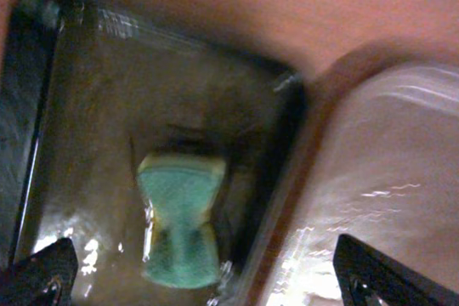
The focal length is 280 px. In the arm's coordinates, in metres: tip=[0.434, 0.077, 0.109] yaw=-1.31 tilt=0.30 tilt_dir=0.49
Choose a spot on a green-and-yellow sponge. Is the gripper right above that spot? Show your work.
Green-and-yellow sponge: at (181, 216)
Spot straight below the gripper: (215, 182)
Offset right in the picture ≈ -0.023 m
Offset up in the picture ≈ -0.025 m
Picture right, in the arm's axes = (cos(yaw), sin(yaw)) = (cos(-1.31), sin(-1.31)) = (0.258, -0.966)
Picture up, in the arm's axes = (-sin(yaw), cos(yaw)) = (0.966, 0.258)
Move = offset right × picture right + offset up × picture up = -0.023 × (0.258, -0.966) + (-0.025) × (0.966, 0.258) = (-0.030, 0.016) m
Target = tip + move = (0.434, 0.077) + (-0.030, 0.016) = (0.404, 0.093) m
Distance to move = √((-0.030)² + 0.016²) = 0.034 m
Lined up (within 0.02 m)? 0.034 ≥ 0.02, so no
